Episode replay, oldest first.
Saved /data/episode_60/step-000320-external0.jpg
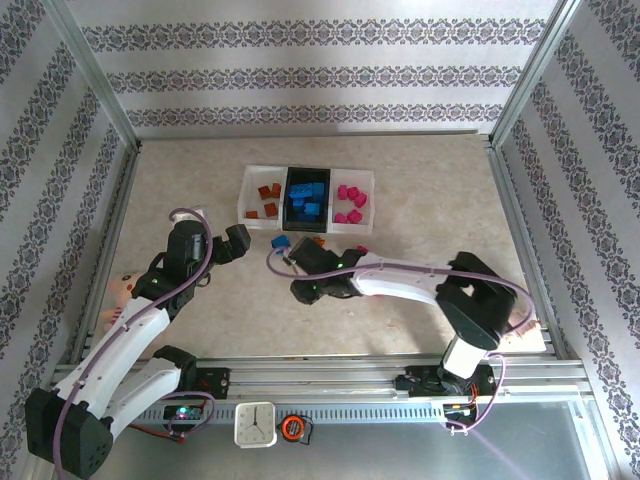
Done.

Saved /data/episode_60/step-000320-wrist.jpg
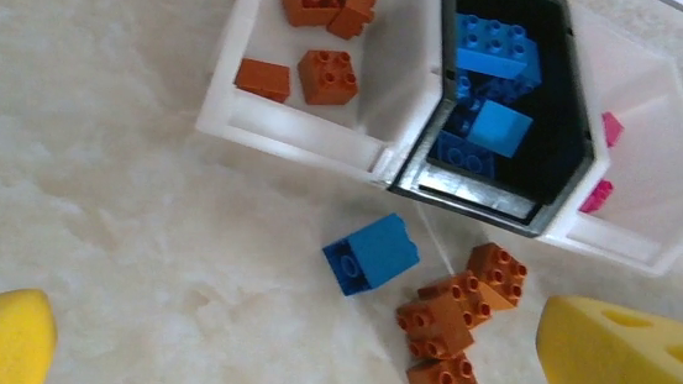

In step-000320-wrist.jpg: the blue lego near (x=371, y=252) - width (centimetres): 3
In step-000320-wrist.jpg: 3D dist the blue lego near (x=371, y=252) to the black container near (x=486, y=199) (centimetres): 9
